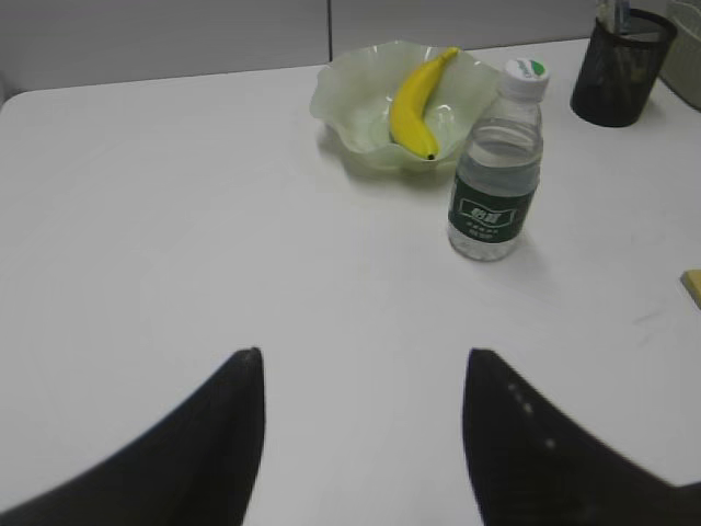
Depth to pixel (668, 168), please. approx. 56.0 cm
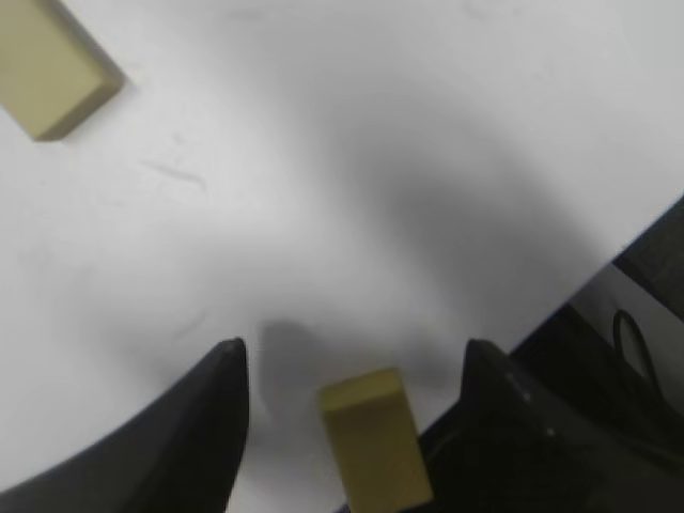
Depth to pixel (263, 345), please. approx. 13.9 cm
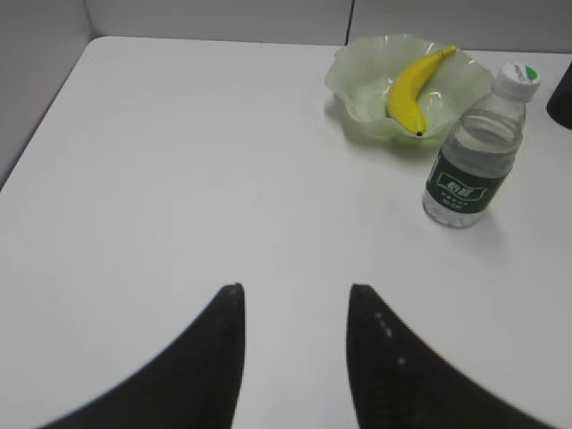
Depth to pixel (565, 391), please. approx. 35.2 cm
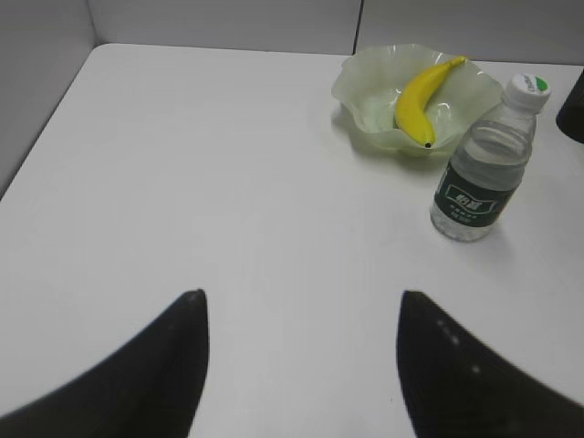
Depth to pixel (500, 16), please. approx. 66.8 cm
